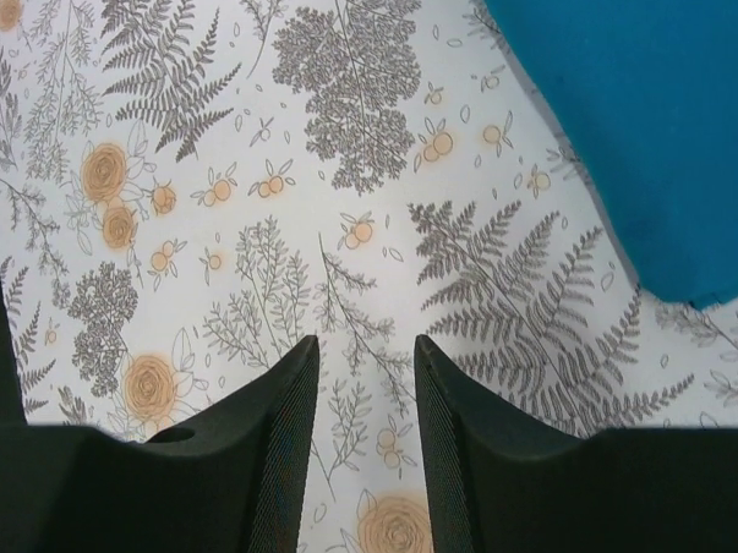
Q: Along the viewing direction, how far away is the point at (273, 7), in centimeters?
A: 28.5 centimeters
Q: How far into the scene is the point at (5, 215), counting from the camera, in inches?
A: 13.8 inches
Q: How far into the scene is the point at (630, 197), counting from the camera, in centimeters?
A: 19.5 centimeters
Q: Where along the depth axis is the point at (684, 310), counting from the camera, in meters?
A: 0.198 meters
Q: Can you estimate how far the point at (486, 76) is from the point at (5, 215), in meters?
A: 0.348 meters
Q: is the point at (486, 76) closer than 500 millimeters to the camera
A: yes
